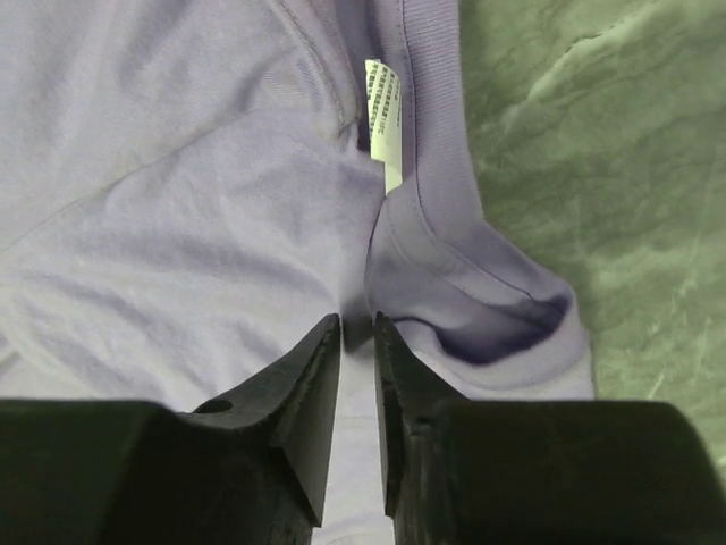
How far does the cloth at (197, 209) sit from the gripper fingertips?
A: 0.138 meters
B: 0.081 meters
B
